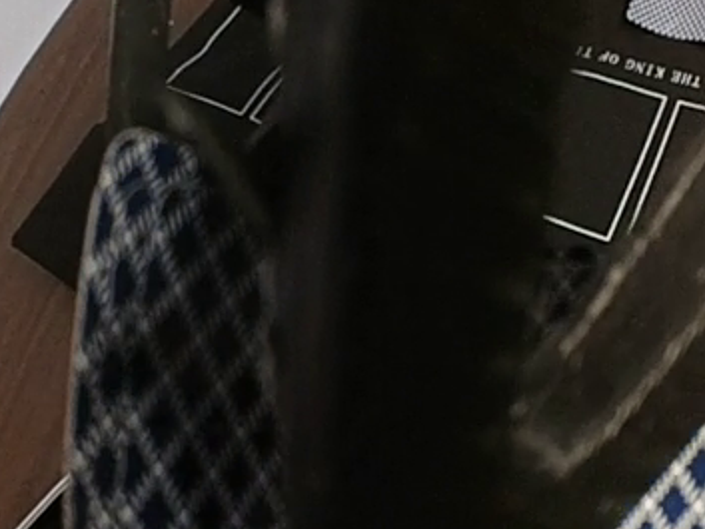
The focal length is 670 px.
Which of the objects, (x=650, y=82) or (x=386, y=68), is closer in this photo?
(x=386, y=68)

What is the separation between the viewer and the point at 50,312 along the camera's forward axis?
0.40m

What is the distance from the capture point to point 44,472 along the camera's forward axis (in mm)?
348

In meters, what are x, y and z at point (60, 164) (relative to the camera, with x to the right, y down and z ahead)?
(-0.217, -0.072, 0.465)

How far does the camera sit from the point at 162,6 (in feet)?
0.35

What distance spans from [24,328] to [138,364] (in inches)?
15.88

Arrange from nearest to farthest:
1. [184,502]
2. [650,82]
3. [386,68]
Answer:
1. [386,68]
2. [184,502]
3. [650,82]

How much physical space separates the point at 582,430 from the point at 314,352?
1.7cm

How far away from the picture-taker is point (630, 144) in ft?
1.04

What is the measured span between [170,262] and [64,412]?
0.35m

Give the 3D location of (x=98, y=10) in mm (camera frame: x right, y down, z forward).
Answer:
(-236, -227, 557)

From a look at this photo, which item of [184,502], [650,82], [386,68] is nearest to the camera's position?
[386,68]

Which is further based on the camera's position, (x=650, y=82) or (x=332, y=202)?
(x=650, y=82)

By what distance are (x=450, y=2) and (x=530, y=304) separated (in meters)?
0.01

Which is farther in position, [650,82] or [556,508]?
[650,82]

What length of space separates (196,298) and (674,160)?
0.31m

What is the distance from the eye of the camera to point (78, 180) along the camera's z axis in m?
0.41

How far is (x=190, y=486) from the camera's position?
52mm

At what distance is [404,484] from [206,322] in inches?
1.00

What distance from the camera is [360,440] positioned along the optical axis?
0.03 metres

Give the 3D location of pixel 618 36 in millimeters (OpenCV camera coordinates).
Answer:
(152, -133, 352)

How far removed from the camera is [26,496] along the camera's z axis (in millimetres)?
345

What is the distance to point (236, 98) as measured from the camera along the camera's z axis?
414mm
